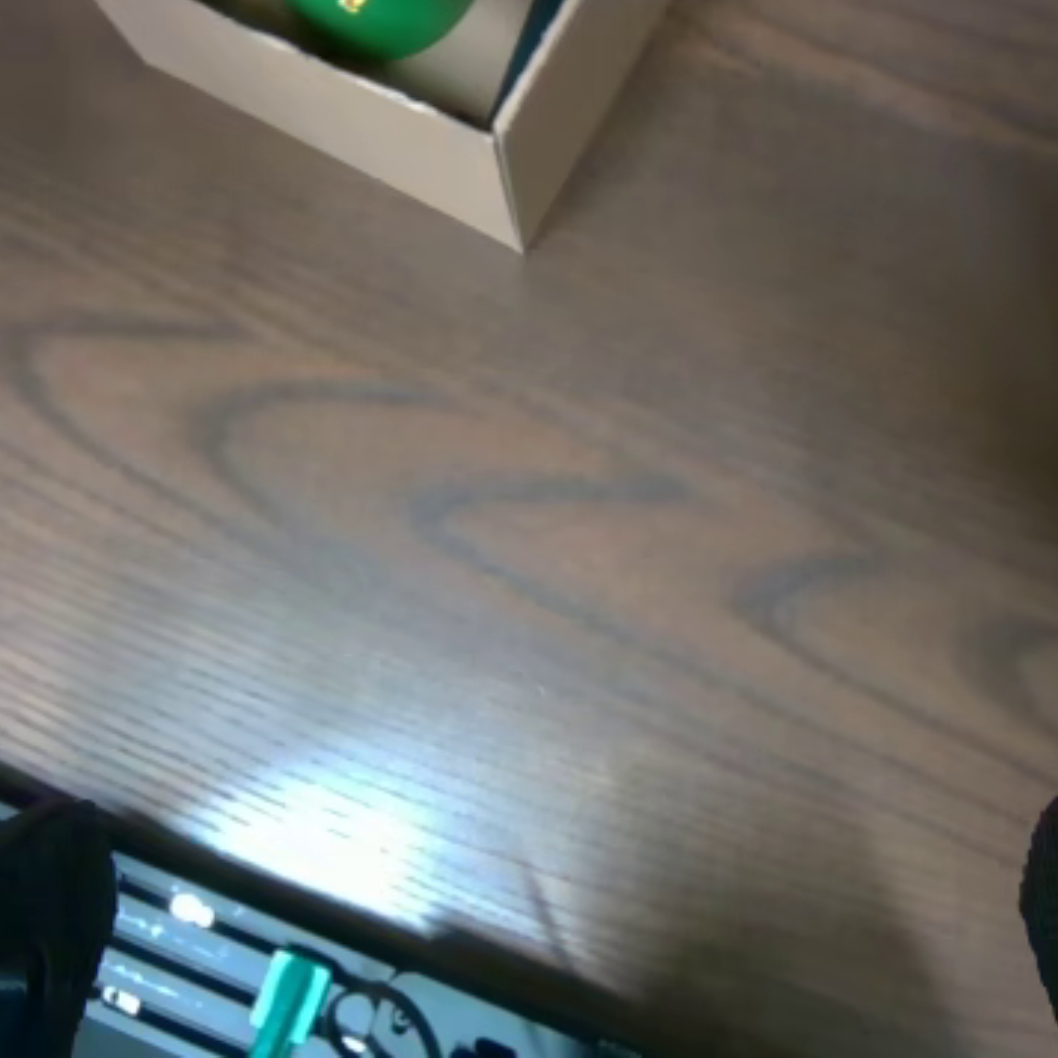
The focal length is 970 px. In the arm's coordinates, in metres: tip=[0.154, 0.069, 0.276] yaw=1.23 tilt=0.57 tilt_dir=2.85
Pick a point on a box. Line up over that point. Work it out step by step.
Box: at (482, 170)
Going straight down, the gripper lands at: (589, 712)
Error right in the picture ≈ -0.038 m
Error up in the picture ≈ 0.191 m
Picture right, in the arm's axes = (cos(yaw), sin(yaw)) = (cos(1.23), sin(1.23)) = (0.334, 0.942)
Picture up, in the arm's axes = (-sin(yaw), cos(yaw)) = (-0.942, 0.334)
Move = error right · picture right + error up · picture up = -0.038 · (0.334, 0.942) + 0.191 · (-0.942, 0.334) = (-0.193, 0.028) m
New position = tip + move = (0.154, 0.069) + (-0.193, 0.028) = (-0.039, 0.097) m
Length of the move = √((-0.193)² + 0.028²) = 0.195 m
Lined up already (within 0.02 m)? 0.195 ≥ 0.02, so no
